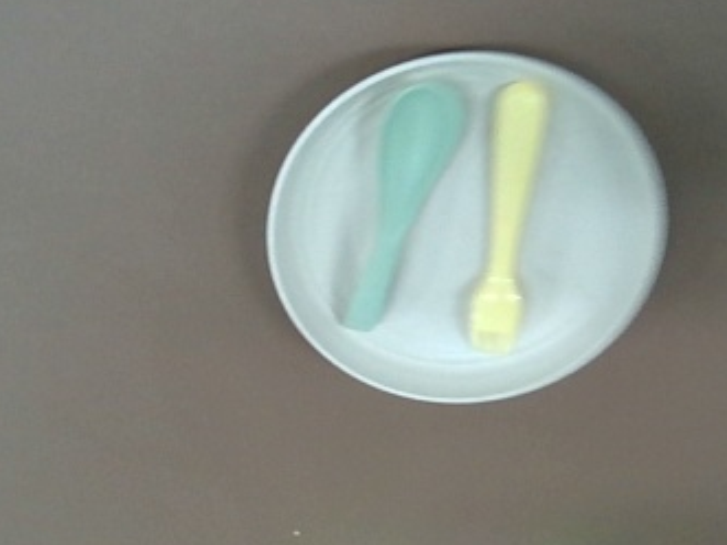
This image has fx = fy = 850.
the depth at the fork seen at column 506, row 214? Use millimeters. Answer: 444
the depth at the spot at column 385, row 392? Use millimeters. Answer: 520
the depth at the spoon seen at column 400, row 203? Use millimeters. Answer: 442
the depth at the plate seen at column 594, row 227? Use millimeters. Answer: 452
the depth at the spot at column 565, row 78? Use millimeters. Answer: 410
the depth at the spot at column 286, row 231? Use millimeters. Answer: 452
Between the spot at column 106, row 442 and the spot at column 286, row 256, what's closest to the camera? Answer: spot at column 286, row 256
